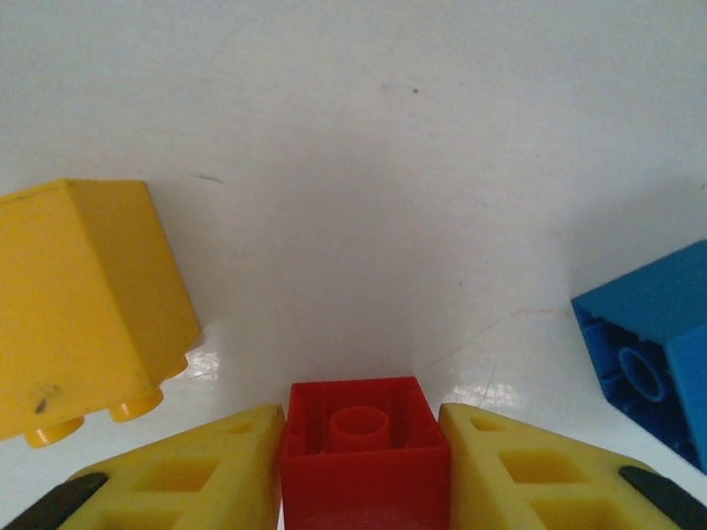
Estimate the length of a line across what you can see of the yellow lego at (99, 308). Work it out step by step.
Physical size ≈ 4.0 cm
Endpoints: (99, 181), (99, 409)
Size in the image = 409 − 181 = 228 px
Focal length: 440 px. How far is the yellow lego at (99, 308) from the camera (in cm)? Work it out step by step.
Distance = focal length × physical size / size in the image = 440 × 4.0 / 228 = 7.7 cm
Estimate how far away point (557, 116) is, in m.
0.101
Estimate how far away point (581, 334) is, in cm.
11.2
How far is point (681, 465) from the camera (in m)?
0.121
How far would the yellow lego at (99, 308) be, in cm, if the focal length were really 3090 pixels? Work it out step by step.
Distance = focal length × physical size / size in the image = 3090 × 4.0 / 228 = 54.2 cm
